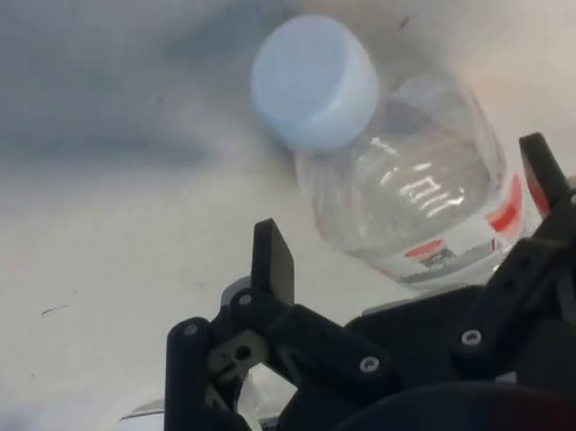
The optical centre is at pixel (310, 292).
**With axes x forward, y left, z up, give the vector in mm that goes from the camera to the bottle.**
(213, -29, 33)

